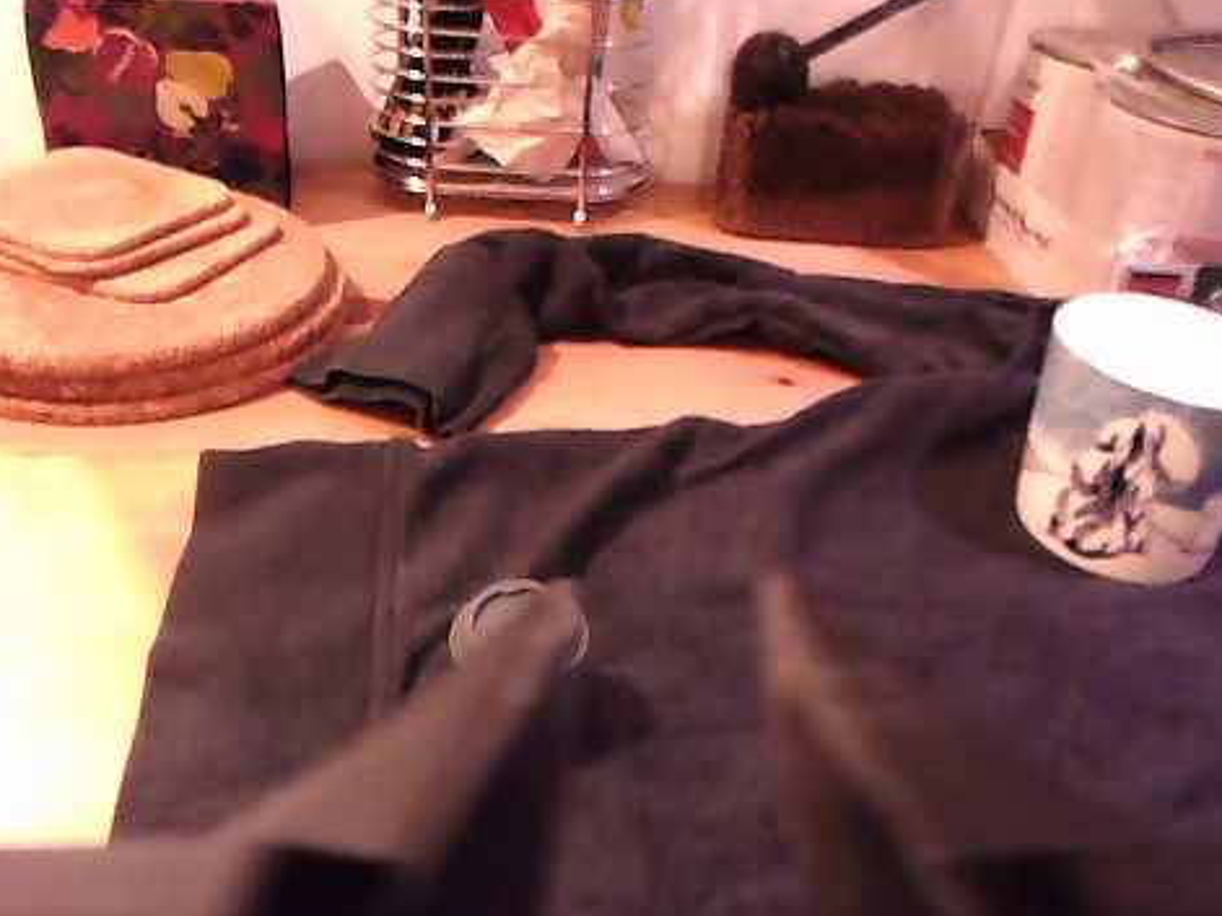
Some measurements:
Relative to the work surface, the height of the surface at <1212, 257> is 2.2 in.
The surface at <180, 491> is 0.0 in above the work surface.
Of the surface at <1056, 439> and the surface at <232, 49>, the surface at <1056, 439> is lower.
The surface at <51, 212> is 2.1 in above the work surface.
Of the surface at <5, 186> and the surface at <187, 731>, the surface at <5, 186> is higher.
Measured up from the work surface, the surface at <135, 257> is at 1.8 in.
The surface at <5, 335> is 1.3 in above the work surface.
